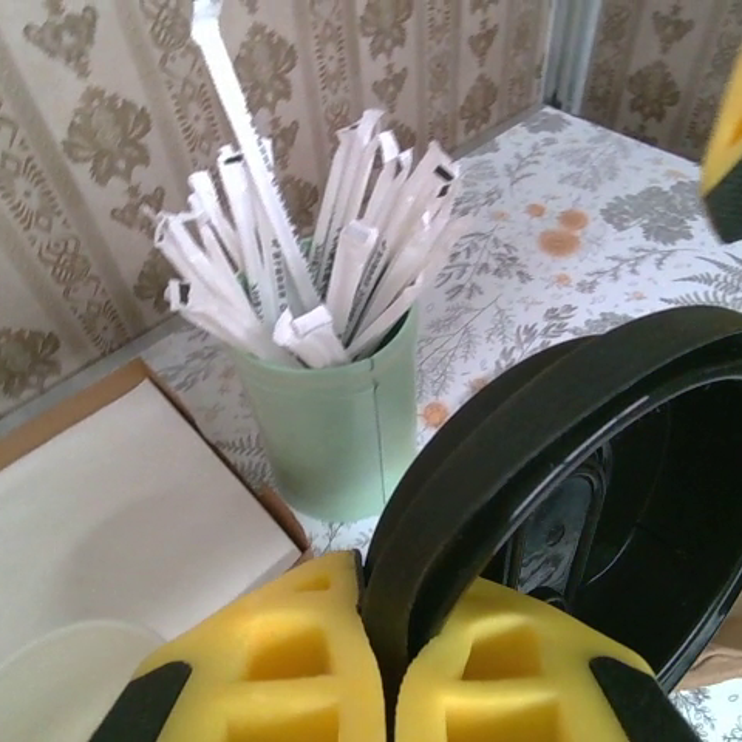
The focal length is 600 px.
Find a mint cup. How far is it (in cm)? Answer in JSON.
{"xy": [337, 425], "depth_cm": 31.6}
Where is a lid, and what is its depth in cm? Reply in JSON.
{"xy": [623, 534], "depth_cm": 14.6}
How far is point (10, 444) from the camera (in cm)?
40.4
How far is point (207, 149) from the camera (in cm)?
50.4
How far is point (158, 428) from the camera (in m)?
0.418
